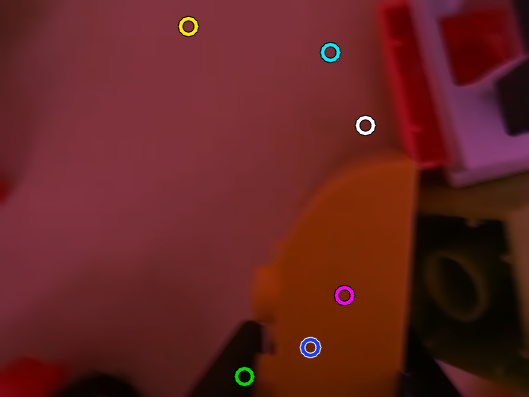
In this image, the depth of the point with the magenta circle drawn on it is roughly 3 inches.
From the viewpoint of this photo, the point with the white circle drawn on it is 4 inches away.
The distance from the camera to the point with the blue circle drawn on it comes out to 3 inches.
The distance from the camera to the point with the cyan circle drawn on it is 4 inches.
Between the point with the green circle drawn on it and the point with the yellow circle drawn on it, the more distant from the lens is the point with the yellow circle drawn on it.
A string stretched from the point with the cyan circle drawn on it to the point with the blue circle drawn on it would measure 2 inches.
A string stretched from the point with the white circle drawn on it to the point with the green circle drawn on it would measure 2 inches.
